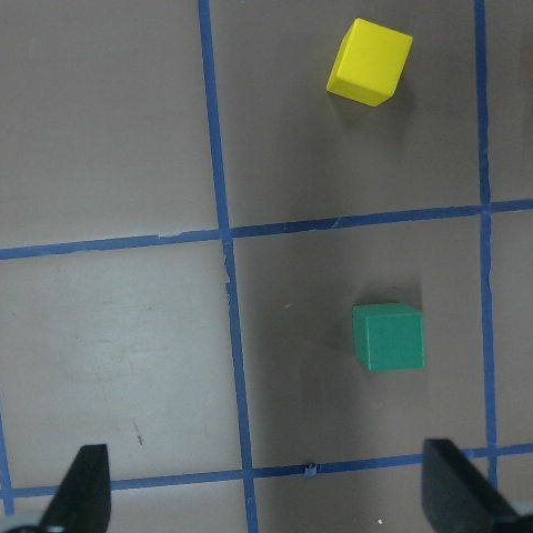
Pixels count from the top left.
> Is the green cube @ x=388, y=330 on the left or right of the gripper as seen in the photo?
right
> Quick one: fingertip distance to the yellow cube @ x=365, y=74?
34.8 centimeters
> Does the TCP fall short of the green cube @ x=388, y=330 after 12 centimeters along its heading? Write 1 for yes and 0 for no.
1
